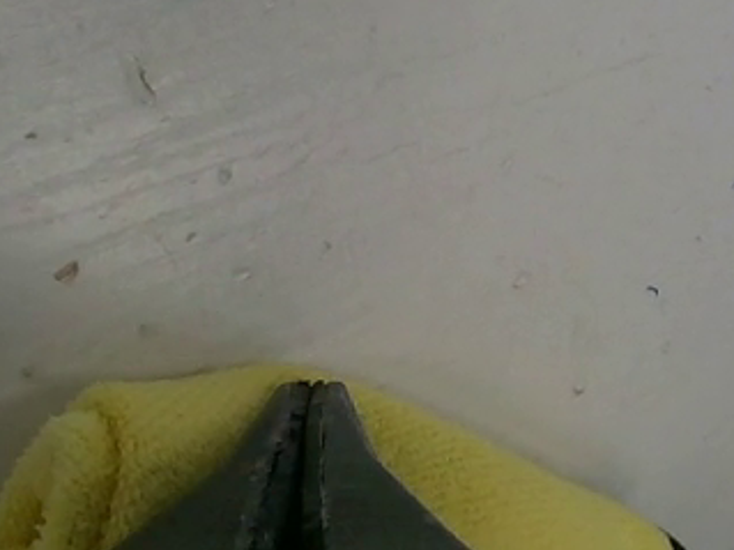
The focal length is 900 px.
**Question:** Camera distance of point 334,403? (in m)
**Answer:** 0.130

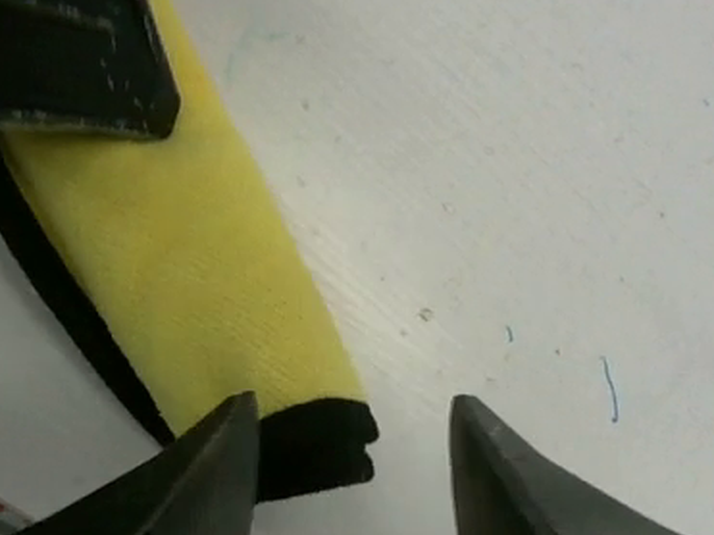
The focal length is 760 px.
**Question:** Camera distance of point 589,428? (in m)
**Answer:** 0.259

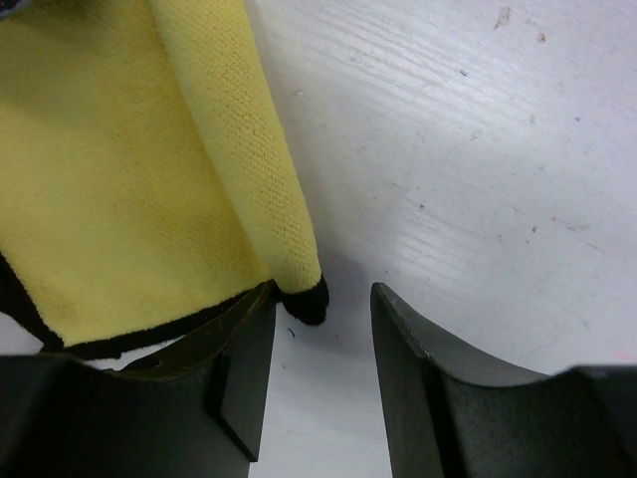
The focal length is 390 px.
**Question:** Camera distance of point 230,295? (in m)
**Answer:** 0.162

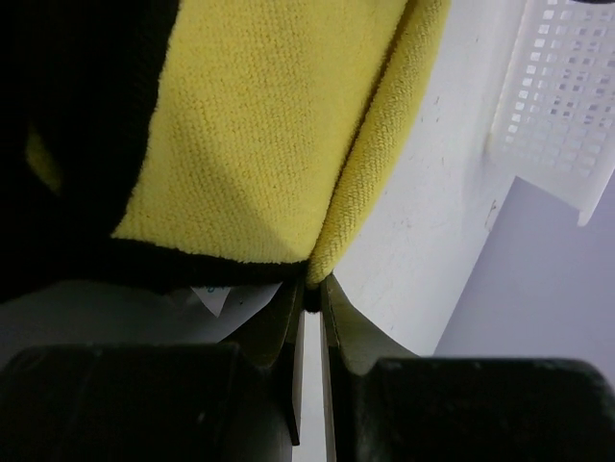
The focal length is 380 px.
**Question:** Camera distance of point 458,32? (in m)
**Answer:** 0.219

